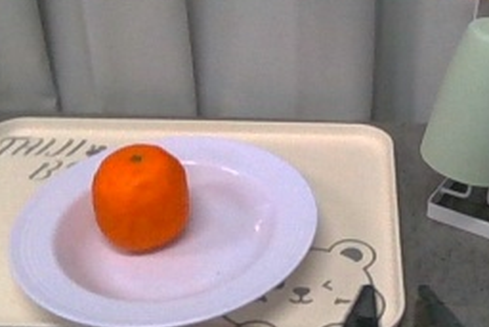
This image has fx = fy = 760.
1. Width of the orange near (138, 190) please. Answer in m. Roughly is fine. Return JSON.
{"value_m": 0.07}
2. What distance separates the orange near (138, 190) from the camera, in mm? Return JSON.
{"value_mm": 542}
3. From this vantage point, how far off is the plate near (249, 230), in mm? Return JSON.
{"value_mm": 592}
